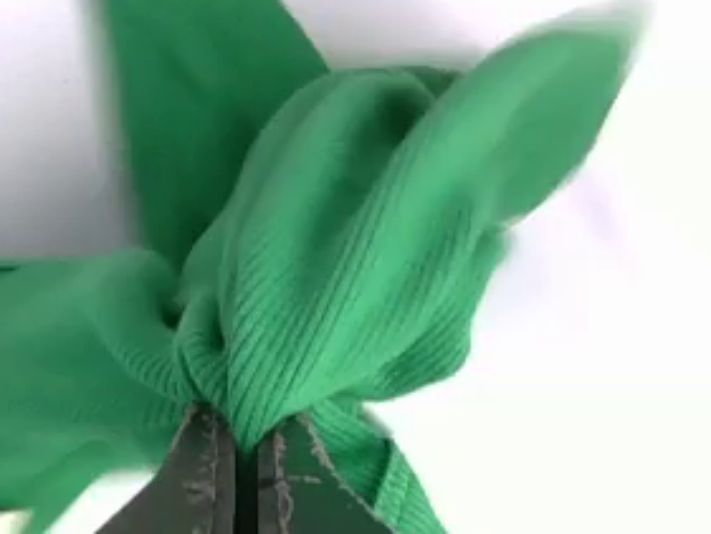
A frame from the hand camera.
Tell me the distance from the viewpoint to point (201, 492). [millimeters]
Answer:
100 millimeters.
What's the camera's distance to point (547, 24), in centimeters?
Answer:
49.4 centimeters.
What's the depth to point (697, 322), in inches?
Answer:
20.1 inches.
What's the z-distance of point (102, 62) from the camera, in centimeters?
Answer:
40.5 centimeters.
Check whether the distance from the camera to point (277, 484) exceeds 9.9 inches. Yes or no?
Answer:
No.
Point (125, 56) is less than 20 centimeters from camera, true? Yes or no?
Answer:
No.
